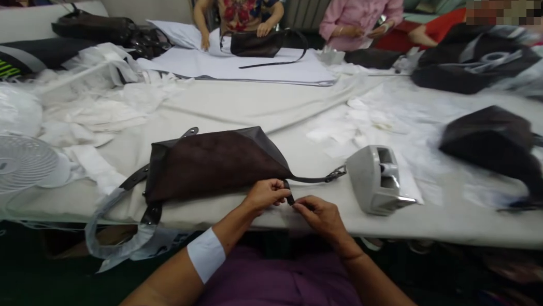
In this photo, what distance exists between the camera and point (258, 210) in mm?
317

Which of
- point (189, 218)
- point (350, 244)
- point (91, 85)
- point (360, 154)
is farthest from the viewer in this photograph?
point (91, 85)

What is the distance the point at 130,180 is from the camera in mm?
377

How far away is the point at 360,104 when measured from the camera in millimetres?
819

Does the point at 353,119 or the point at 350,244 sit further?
the point at 353,119

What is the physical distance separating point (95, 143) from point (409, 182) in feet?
3.202

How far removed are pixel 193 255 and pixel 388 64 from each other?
1670 millimetres

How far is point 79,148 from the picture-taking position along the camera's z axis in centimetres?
41.7

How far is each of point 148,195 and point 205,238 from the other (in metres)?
0.189

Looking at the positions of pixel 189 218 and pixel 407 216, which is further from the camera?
pixel 407 216

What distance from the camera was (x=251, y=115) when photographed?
2.178 feet

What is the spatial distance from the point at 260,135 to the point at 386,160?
34.2cm

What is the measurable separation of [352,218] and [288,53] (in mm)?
1478

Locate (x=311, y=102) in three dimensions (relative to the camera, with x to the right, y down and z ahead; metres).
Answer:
(0.172, -0.302, 0.771)

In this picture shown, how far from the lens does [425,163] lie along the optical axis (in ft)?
1.963

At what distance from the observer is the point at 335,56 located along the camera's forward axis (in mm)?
1151

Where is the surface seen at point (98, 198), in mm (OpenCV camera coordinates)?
(-428, 149, 339)

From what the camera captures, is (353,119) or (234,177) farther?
(353,119)

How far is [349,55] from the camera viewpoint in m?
1.150

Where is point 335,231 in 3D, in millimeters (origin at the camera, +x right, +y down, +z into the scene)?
(111, 184, 307)

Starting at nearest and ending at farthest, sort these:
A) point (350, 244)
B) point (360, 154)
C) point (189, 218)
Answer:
point (350, 244), point (189, 218), point (360, 154)

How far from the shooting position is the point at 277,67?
1038mm

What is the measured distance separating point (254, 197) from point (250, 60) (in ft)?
3.996
